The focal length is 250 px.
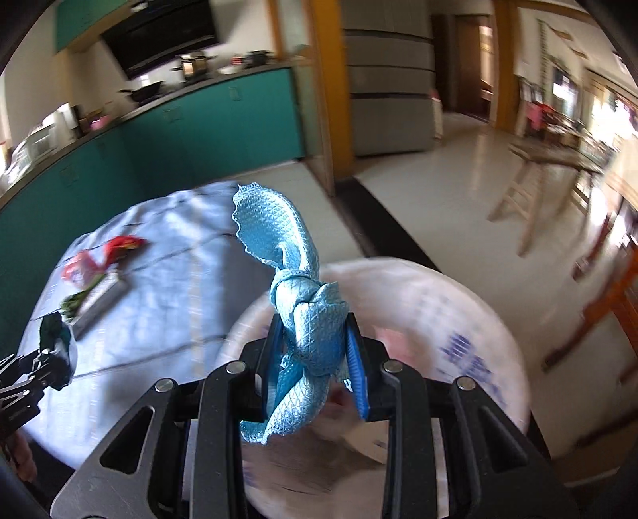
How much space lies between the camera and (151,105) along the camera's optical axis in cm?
114.9

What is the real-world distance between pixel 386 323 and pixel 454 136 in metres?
2.778

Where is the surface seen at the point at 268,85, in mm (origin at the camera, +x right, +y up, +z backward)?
(-320, 1176, -1343)

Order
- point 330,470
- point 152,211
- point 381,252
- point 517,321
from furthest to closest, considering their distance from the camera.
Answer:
point 381,252, point 517,321, point 152,211, point 330,470

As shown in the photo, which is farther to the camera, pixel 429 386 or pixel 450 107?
pixel 450 107

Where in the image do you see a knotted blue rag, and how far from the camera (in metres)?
(306, 315), 0.101 metres

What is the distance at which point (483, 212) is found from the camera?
1.120 metres

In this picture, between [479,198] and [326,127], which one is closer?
[326,127]

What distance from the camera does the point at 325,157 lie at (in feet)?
4.123

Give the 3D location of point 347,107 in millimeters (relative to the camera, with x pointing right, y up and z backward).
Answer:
(178, 845, -1186)

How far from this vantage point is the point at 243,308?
0.849ft

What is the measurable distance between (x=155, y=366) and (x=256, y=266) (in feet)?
0.581

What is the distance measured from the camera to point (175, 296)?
26.0 cm

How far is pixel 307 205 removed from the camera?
51.83 inches

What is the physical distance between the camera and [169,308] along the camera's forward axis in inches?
9.72

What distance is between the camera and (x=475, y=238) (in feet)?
3.200

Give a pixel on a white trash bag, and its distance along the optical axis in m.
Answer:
[458,319], 0.239 m

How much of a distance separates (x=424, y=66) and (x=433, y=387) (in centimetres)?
204.2

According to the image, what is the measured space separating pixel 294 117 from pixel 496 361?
1795 millimetres
